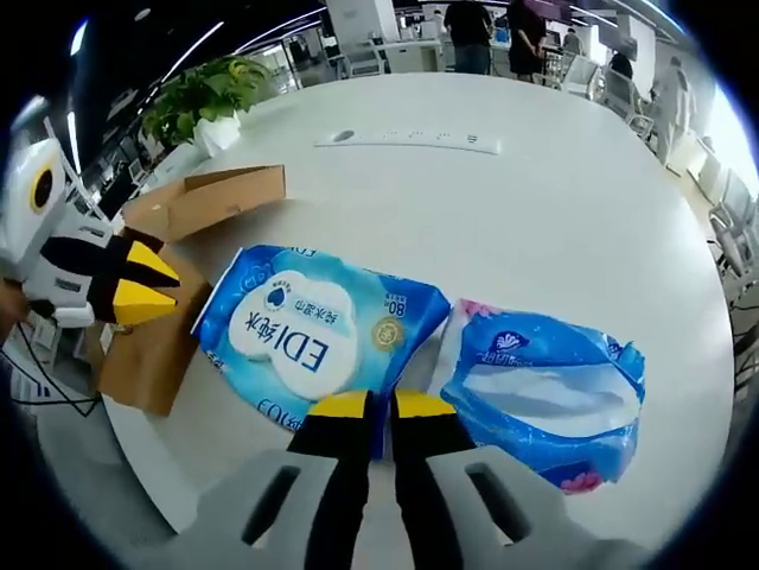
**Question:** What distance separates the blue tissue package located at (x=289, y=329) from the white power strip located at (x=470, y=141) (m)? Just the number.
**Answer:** 0.328

